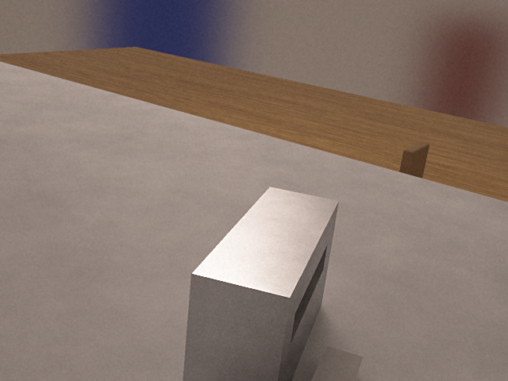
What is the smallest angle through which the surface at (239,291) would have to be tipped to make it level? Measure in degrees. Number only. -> 90
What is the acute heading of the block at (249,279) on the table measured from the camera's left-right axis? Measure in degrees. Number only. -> 73
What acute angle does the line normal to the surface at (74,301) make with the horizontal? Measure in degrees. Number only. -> 90
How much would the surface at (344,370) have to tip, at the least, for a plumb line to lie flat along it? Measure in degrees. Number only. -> 90
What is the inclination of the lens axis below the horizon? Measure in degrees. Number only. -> 20
